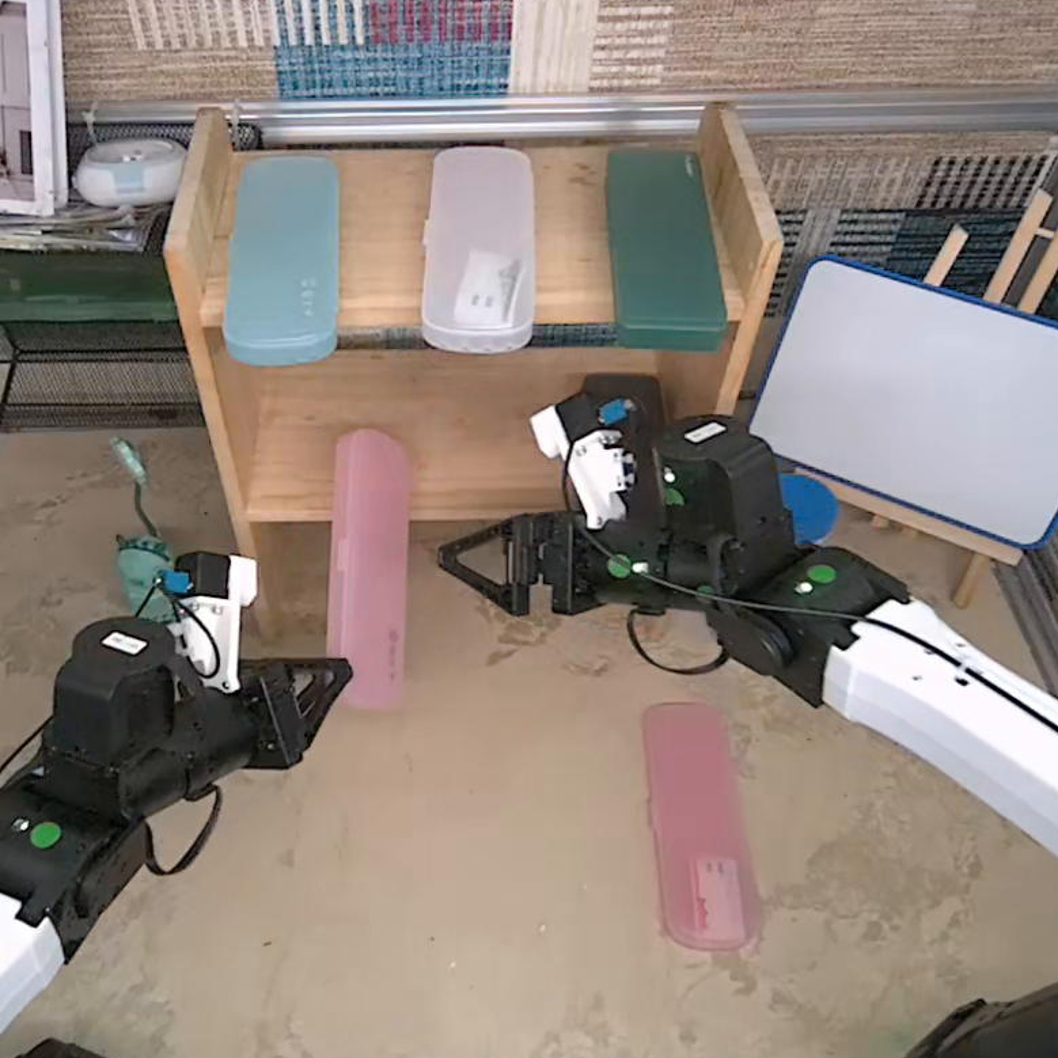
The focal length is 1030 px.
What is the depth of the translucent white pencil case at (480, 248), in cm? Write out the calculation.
Real size: about 7.6 cm
Endpoints: (425, 248), (535, 248)
Size in the image = 535 - 425 = 110 px
Distance = focal length * real size / size in the image = 1030 * 7.6 / 110 = 71.2 cm
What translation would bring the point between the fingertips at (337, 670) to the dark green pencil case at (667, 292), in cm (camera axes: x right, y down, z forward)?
22.8, -26.4, -5.4
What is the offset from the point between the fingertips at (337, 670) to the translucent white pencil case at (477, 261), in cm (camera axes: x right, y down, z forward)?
10.0, -28.7, -4.9
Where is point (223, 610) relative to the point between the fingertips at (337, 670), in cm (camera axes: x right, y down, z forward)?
-7.0, -5.0, -7.0
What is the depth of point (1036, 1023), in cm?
56.2
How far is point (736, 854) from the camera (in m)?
0.89
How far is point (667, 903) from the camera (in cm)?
86.1
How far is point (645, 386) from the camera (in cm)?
92.5
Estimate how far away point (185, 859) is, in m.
0.65
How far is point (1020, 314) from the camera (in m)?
0.92
